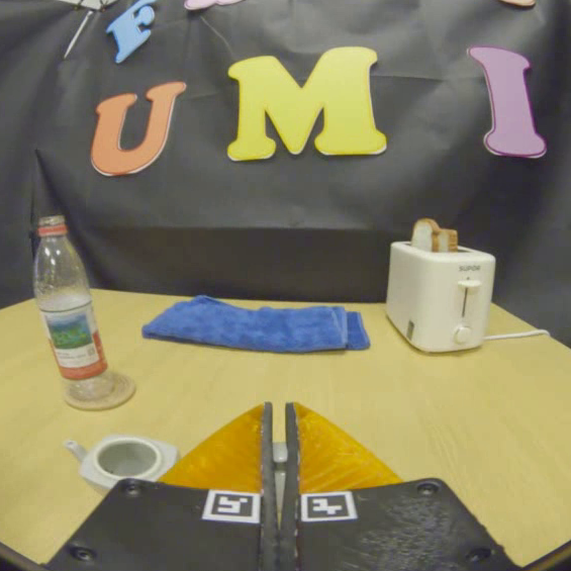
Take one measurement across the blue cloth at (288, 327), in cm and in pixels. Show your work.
Physical size ~ 37.5 cm
Edges: (155, 317), (366, 333)
Apparent size = sqrt((366 - 155)**2 + (333 - 317)**2) = 212 px
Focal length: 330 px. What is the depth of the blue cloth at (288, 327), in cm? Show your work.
Distance from the camera = focal length * physical size / apparent size = 330 * 37.5 / 212 = 58.4 cm
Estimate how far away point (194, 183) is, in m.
0.774
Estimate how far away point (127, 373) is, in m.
0.414
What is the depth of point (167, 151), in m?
0.776
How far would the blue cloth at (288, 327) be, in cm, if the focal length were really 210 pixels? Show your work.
Distance from the camera = focal length * physical size / apparent size = 210 * 37.5 / 212 = 37.1 cm
